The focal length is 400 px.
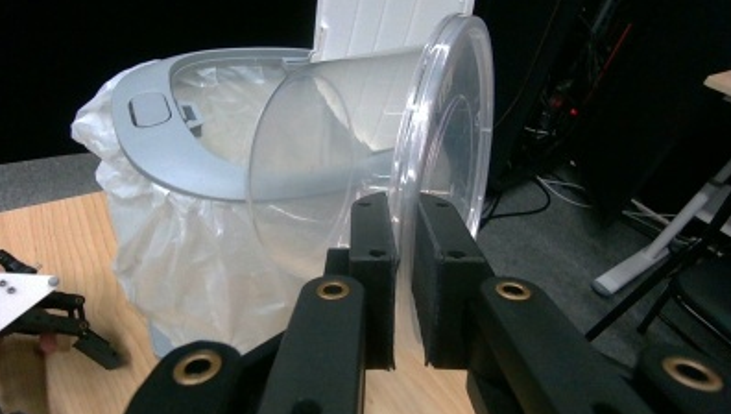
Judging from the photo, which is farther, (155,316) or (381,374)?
(381,374)

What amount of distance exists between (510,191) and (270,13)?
122.7 centimetres

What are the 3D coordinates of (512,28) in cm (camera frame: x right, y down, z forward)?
(46.6, -56.7, 128.2)

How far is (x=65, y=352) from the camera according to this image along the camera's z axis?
0.360 metres

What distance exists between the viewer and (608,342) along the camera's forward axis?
4.074 feet

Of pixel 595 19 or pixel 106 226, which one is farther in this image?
pixel 595 19

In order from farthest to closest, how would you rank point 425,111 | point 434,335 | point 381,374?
point 381,374
point 425,111
point 434,335

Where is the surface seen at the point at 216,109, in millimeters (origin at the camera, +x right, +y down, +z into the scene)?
(-130, -85, 348)

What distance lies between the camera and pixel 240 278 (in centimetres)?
23.1

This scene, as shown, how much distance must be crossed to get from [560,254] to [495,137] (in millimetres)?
513

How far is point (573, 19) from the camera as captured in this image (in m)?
1.202

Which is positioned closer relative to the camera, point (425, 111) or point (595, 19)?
point (425, 111)

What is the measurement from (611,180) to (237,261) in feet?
5.478

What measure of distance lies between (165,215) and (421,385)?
0.995 ft

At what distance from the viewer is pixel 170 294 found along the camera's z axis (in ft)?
0.808

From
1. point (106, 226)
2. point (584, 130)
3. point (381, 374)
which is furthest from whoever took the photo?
point (584, 130)

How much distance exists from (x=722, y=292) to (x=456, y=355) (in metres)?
1.066

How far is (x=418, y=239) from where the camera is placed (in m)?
0.097

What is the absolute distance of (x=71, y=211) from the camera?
492 mm

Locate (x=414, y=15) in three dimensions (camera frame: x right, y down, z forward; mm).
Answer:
(30, -118, 248)

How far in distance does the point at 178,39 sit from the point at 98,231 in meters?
0.978

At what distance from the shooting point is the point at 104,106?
0.278 metres

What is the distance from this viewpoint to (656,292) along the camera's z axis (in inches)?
57.21
